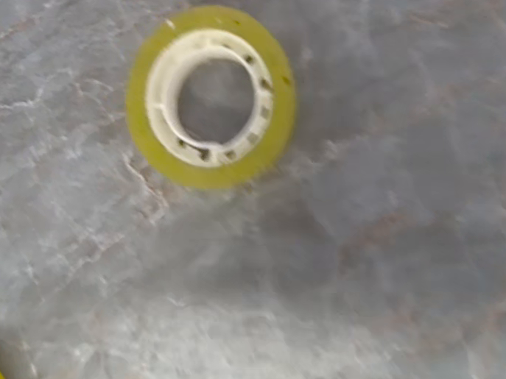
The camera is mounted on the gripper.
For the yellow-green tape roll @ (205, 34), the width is forty-eight millimetres.
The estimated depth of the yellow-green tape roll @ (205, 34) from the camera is one hundred thirty-nine millimetres.
